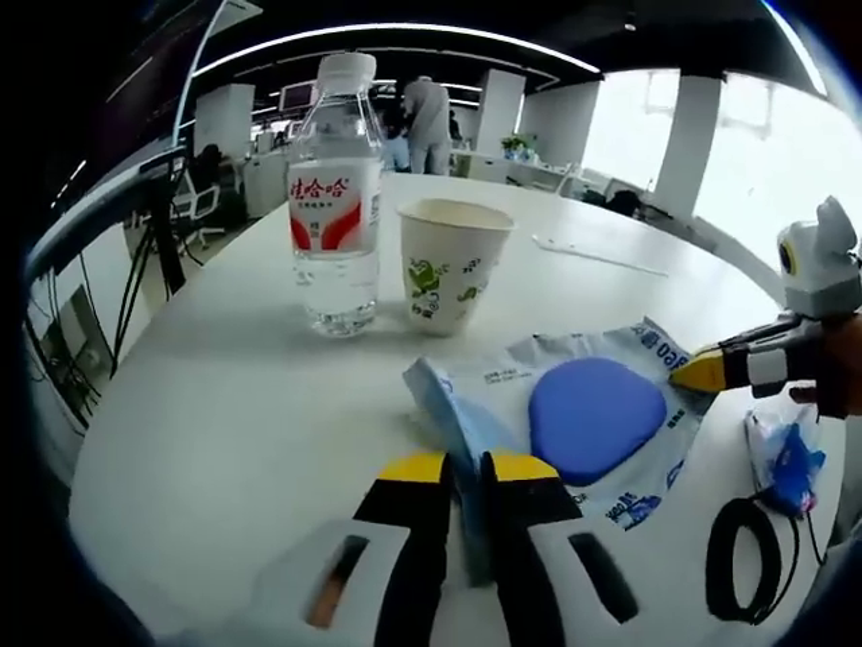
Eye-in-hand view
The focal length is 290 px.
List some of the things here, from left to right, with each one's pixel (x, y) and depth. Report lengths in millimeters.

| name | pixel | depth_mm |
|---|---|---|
| clear plastic water bottle | [336, 155] | 115 |
| paper cup | [451, 250] | 156 |
| green potted plant | [513, 144] | 2781 |
| blue clay piece | [587, 417] | 142 |
| white office chair | [597, 181] | 3088 |
| white office chair | [614, 185] | 2329 |

